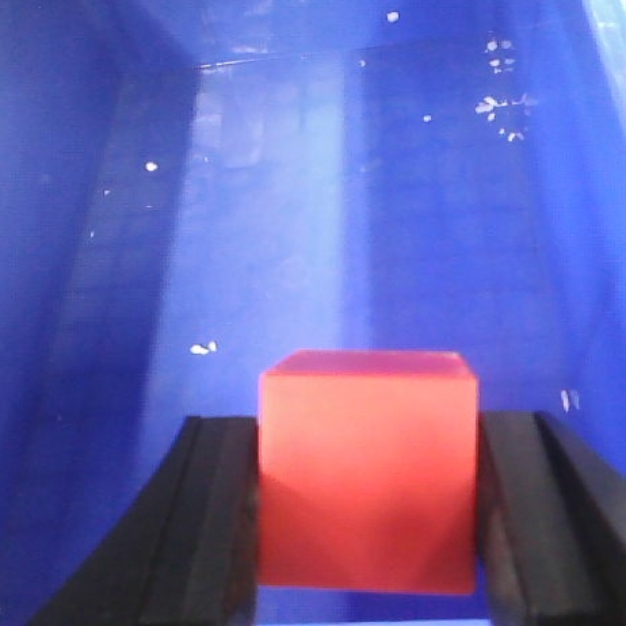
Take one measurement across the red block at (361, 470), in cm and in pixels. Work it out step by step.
True size ≈ 3.3 cm
Edge pixels: (260, 470), (474, 472)
Size in the image = √((474 − 260)² + (472 − 470)²) = 214 px
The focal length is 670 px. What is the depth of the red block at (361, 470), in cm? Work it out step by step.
Distance = focal length × true size / size in the image = 670 × 3.3 / 214 = 10.3 cm
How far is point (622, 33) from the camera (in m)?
0.274
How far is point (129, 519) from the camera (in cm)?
8.7
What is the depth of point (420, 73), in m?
0.529
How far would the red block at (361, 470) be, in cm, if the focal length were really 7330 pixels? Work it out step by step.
Distance = focal length × true size / size in the image = 7330 × 3.3 / 214 = 113.0 cm
